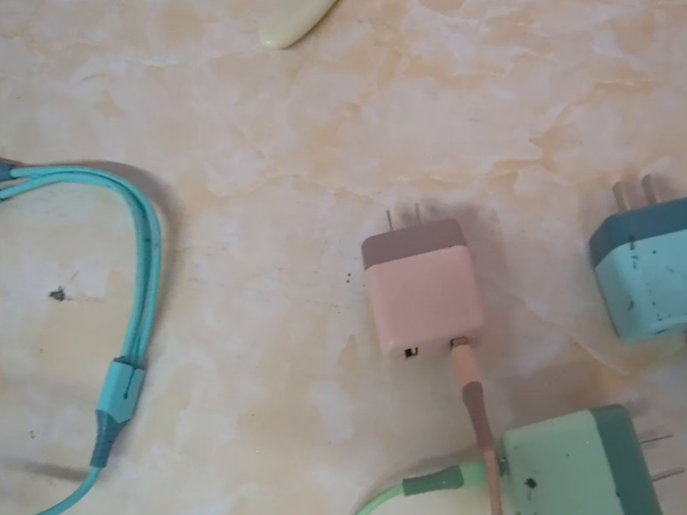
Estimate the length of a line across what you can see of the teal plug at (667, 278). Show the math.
True span ≈ 4.6 cm
Opposite edges: (643, 207), (685, 330)
Span in the image = √((685 - 643)² + (330 - 207)²) = 130 px
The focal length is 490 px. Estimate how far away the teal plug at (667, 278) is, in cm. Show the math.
Depth = focal length × true span / span in the image = 490 × 4.6 / 130 = 17.3 cm
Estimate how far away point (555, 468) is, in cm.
16.8
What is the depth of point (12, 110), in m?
0.258
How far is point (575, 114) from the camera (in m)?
0.230
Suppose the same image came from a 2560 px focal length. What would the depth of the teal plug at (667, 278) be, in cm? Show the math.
Depth = focal length × true span / span in the image = 2560 × 4.6 / 130 = 90.6 cm
